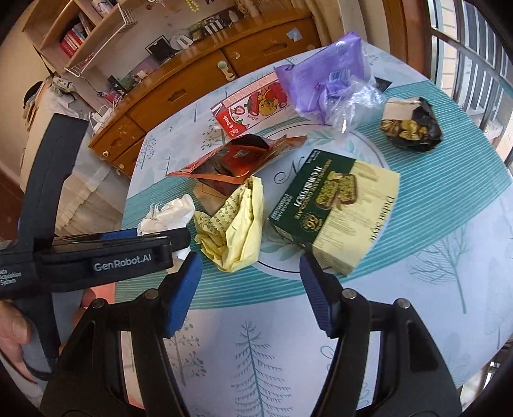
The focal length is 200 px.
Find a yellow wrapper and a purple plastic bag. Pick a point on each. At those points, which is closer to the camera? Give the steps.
Yellow wrapper: at (228, 236), depth ≈ 17.7 cm
Purple plastic bag: at (319, 79), depth ≈ 20.3 cm
Compare the depths: 17.7 < 20.3
Closer to the camera: yellow wrapper
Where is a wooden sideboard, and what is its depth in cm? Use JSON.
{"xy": [252, 44], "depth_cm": 54.5}
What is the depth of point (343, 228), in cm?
15.5
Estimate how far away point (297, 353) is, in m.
0.147
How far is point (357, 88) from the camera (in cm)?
19.5
